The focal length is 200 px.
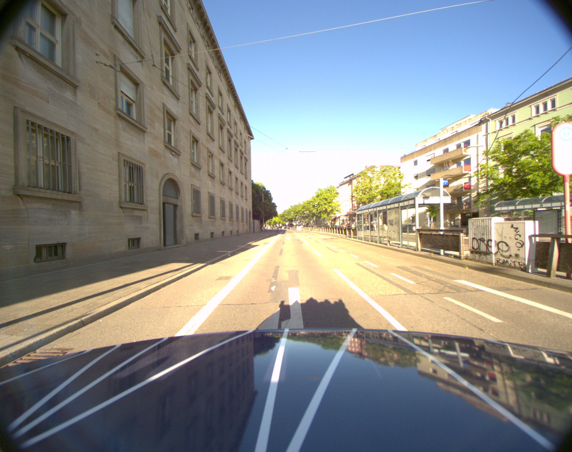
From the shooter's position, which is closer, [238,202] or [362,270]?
[362,270]

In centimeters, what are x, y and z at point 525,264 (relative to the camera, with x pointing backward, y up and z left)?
(-525, -95, -622)

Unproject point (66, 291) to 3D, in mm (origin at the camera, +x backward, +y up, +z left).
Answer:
(-5025, -1575, 5507)

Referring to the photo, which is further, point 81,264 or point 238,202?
point 238,202

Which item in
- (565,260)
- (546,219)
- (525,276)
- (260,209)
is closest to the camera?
(565,260)

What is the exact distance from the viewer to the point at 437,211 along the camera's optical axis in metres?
33.8

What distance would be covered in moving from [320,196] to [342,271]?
198 feet

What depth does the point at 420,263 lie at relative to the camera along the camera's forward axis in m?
7.90

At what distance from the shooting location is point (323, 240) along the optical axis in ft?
66.6

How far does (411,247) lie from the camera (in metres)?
12.4

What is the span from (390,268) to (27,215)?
11367mm

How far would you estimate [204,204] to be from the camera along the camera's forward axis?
58.7 ft

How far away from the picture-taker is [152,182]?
11158 millimetres

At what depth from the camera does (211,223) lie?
1938 cm

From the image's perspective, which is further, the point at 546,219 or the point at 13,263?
the point at 546,219

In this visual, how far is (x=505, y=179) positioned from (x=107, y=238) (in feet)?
107

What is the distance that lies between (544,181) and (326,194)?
48.4m

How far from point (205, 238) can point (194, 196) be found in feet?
13.1

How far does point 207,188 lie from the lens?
60.9ft

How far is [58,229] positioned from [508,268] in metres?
13.7

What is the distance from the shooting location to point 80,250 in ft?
23.6

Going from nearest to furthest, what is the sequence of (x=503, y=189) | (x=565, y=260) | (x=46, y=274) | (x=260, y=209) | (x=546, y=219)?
(x=565, y=260) < (x=46, y=274) < (x=546, y=219) < (x=503, y=189) < (x=260, y=209)

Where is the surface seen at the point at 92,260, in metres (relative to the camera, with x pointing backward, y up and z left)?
(-7.59, -1.21, 7.37)
